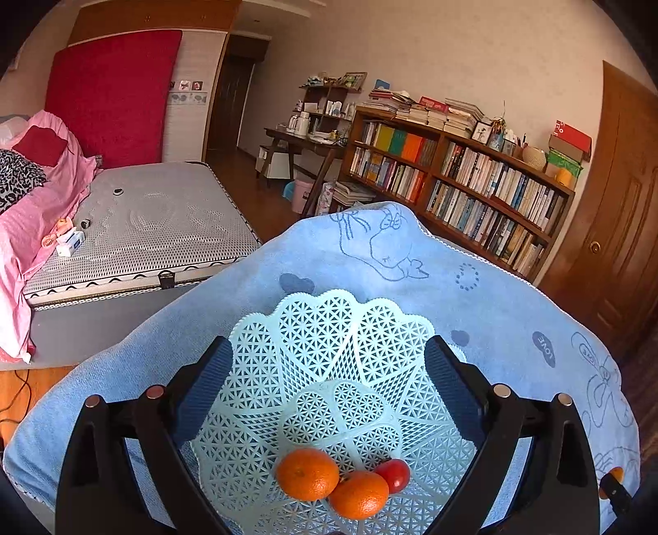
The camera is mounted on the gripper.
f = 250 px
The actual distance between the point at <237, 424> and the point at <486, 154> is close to 1.550 m.
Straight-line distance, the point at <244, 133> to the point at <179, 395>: 5.575 m.
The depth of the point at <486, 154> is 1.101 m.
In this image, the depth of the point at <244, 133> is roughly 4.543 m.
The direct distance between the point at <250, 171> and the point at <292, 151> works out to 0.850 m.
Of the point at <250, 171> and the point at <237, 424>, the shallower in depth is the point at <237, 424>.
